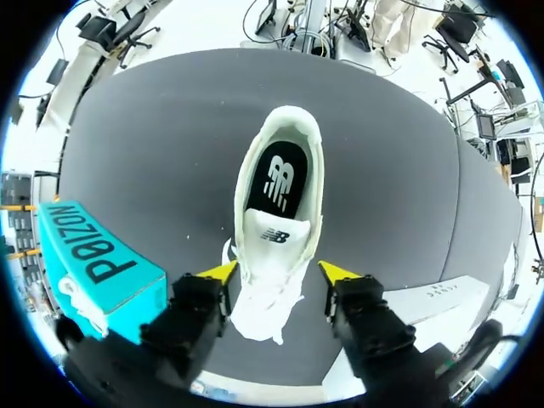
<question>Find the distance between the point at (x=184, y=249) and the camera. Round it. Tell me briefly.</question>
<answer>Looking through the camera, the point at (x=184, y=249) is about 25 cm away.</answer>
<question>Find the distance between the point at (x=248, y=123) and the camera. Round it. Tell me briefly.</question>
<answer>Looking through the camera, the point at (x=248, y=123) is about 25 cm away.</answer>
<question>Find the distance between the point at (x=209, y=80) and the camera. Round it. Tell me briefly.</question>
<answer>Looking through the camera, the point at (x=209, y=80) is about 25 cm away.</answer>
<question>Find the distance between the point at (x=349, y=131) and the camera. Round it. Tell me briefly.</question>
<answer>Looking through the camera, the point at (x=349, y=131) is about 24 cm away.</answer>
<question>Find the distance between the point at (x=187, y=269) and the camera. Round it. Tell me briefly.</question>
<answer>Looking through the camera, the point at (x=187, y=269) is about 25 cm away.</answer>
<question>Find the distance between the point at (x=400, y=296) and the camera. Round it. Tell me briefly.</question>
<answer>Looking through the camera, the point at (x=400, y=296) is about 22 cm away.</answer>
